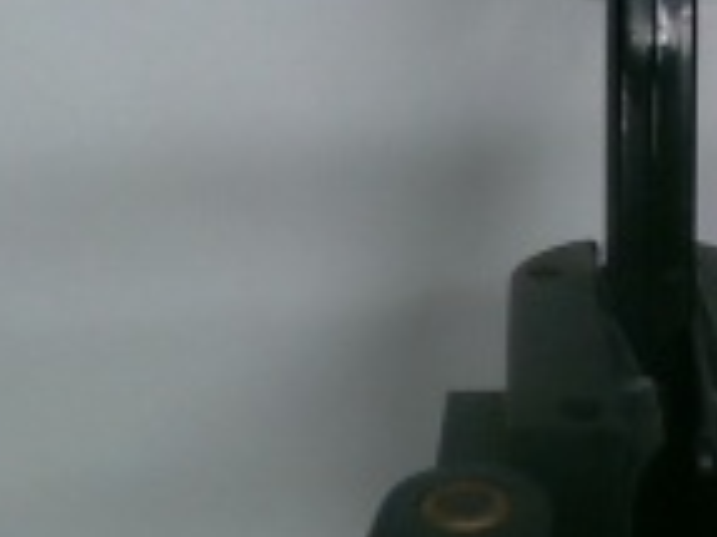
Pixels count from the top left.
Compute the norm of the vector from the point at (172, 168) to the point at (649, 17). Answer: approx. 17.2 centimeters
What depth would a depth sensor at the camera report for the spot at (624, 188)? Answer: approx. 9.2 centimeters
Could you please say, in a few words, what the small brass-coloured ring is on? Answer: On a dark, rounded part
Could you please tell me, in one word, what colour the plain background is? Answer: Grey
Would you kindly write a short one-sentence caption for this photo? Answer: Dark mechanical parts and a glossy black upright bar stand before a plain, pale grey background.
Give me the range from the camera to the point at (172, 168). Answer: approx. 24.9 centimeters
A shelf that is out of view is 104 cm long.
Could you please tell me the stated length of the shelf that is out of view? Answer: 104 cm
